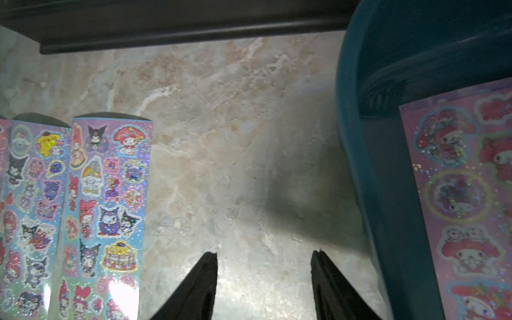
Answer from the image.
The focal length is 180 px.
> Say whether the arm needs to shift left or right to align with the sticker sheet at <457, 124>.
right
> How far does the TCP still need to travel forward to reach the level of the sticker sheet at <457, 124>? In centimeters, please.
about 3.8 centimetres
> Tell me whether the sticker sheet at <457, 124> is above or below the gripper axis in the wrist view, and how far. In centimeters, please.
up 5.8 centimetres
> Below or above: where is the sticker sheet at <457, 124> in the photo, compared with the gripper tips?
above
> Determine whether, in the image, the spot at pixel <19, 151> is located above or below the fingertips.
above
